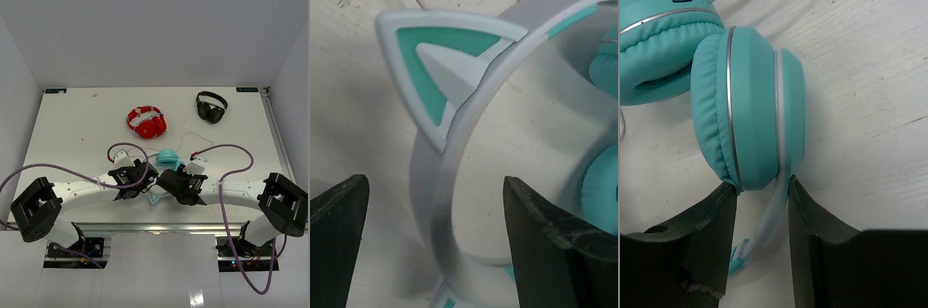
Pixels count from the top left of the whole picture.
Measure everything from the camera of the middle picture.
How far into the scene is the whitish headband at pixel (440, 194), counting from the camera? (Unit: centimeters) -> Relative to the camera, the whitish headband at pixel (440, 194) sits at a depth of 12.3 centimeters.
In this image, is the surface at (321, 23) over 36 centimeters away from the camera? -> no
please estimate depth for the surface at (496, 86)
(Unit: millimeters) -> The surface at (496, 86) lies at roughly 115 millimeters from the camera.
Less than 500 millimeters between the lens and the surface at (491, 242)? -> yes
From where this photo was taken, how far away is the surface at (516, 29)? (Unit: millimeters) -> Measured from the camera, the surface at (516, 29) is 113 millimeters away.
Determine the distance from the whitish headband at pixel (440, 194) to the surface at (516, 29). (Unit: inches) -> The surface at (516, 29) lies at a distance from the whitish headband at pixel (440, 194) of about 2.4 inches.
